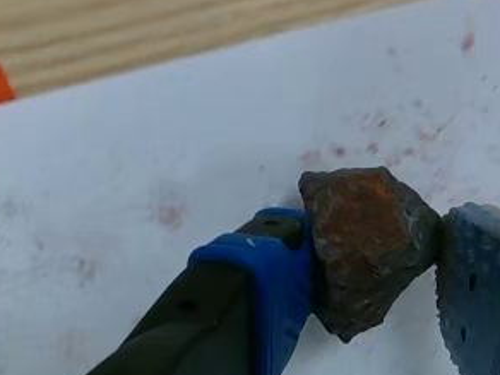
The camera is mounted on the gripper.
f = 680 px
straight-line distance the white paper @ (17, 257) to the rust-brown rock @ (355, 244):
0.060 m
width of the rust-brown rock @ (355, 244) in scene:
0.025 m
